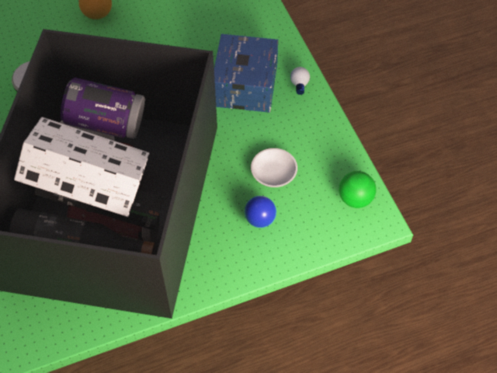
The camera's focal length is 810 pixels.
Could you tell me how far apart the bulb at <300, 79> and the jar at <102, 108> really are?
That's roughly 43 cm.
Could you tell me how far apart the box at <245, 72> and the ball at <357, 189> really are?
That's roughly 32 cm.
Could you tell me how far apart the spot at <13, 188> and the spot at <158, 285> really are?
That's roughly 32 cm.
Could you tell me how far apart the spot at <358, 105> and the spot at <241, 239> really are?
That's roughly 123 cm.
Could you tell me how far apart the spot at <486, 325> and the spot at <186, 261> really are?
That's roughly 109 cm.
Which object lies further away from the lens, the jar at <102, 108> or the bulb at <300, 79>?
The bulb is deeper.
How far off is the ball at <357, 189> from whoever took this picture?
It's about 142 cm away.
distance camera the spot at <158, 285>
125 cm, roughly.
